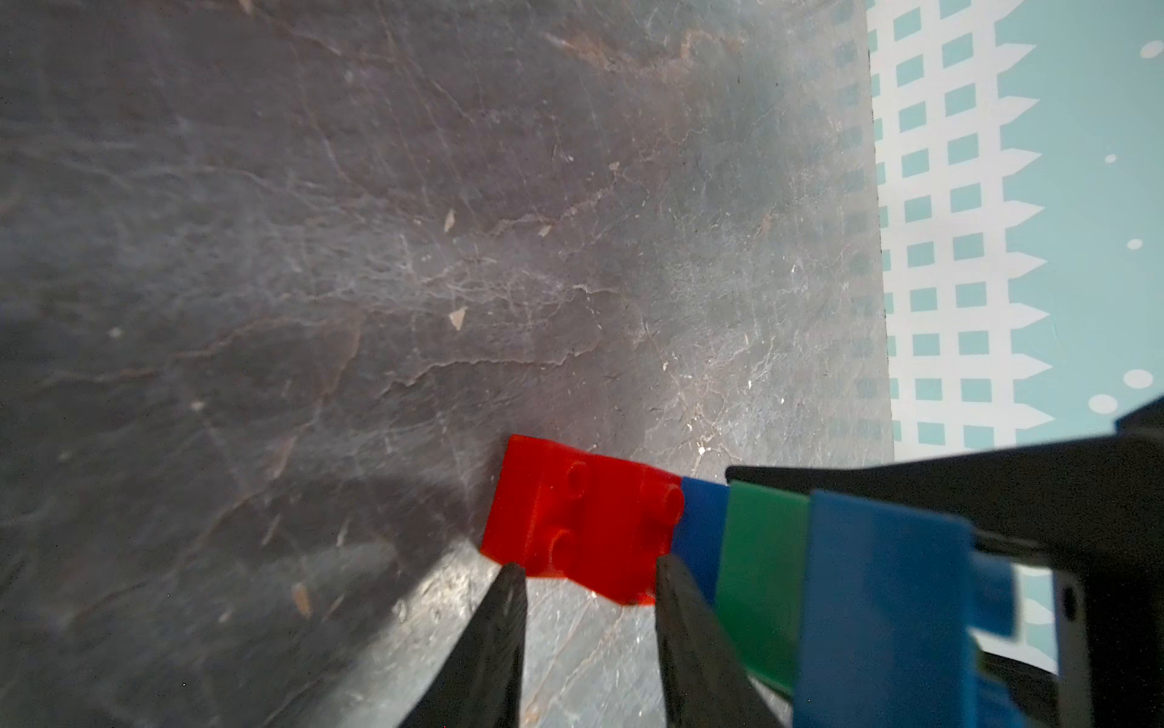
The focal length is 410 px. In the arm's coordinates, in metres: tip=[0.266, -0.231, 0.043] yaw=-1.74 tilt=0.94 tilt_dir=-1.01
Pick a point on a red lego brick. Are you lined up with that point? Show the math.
Red lego brick: at (584, 517)
Spot straight below the gripper: (551, 570)
Error right in the picture ≈ 0.010 m
Error up in the picture ≈ 0.010 m
Picture right, in the arm's axes = (cos(yaw), sin(yaw)) = (cos(-1.74), sin(-1.74)) = (-0.168, -0.986)
Picture up, in the arm's axes = (-sin(yaw), cos(yaw)) = (0.986, -0.168)
Move = error right * picture right + error up * picture up = 0.010 * (-0.168, -0.986) + 0.010 * (0.986, -0.168) = (0.008, -0.012) m
Target = tip + move = (0.266, -0.231) + (0.008, -0.012) = (0.274, -0.243) m
Distance to move = sqrt(0.008^2 + (-0.012)^2) = 0.014 m
Lined up (within 0.02 m)? 0.014 < 0.02, so yes
